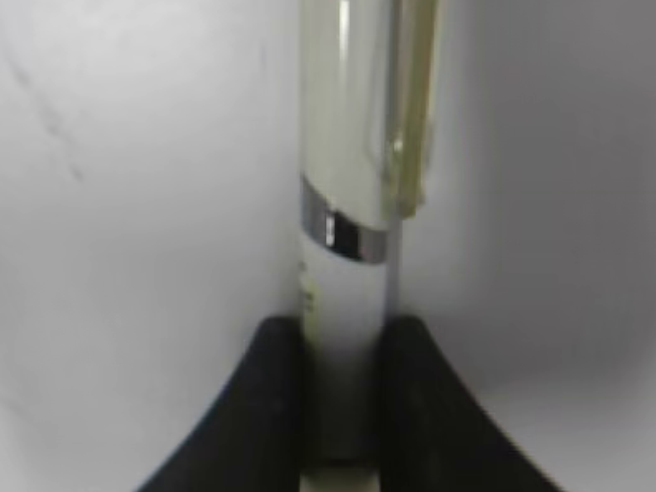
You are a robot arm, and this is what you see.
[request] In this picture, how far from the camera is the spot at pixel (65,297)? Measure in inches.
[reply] 4.4in
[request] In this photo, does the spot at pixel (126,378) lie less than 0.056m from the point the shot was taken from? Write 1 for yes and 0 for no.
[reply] 0
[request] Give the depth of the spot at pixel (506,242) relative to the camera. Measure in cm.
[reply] 10.8cm
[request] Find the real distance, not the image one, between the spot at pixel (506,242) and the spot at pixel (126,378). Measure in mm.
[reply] 57mm
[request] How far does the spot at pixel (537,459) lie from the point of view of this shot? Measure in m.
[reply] 0.127m
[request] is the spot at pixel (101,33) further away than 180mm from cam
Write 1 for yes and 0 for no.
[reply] 0
